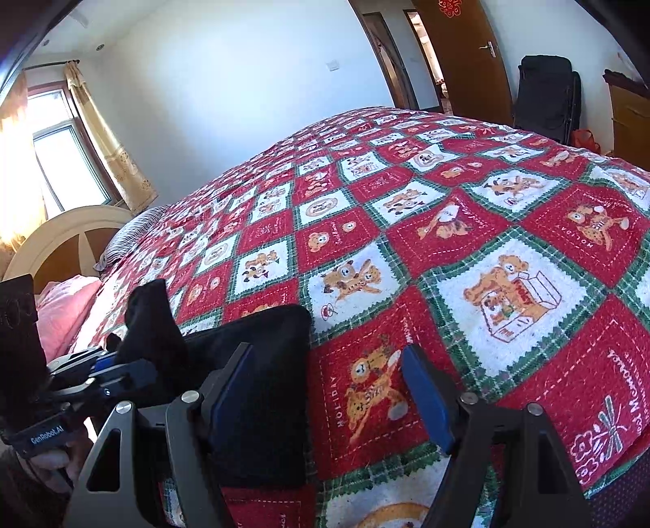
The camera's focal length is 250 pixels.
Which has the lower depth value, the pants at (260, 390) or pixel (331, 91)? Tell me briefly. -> Going with the pants at (260, 390).
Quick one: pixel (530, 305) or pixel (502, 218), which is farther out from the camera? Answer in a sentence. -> Pixel (502, 218) is further.
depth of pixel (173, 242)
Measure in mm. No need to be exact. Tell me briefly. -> Estimated at 633 mm.
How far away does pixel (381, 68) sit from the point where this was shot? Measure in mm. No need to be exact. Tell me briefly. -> Looks like 1711 mm.
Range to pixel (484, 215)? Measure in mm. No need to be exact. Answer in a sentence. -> The depth is 175 mm.
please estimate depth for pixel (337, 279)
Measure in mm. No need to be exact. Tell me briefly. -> Maybe 222 mm.
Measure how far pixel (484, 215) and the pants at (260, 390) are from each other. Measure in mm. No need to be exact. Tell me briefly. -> Approximately 214 mm.
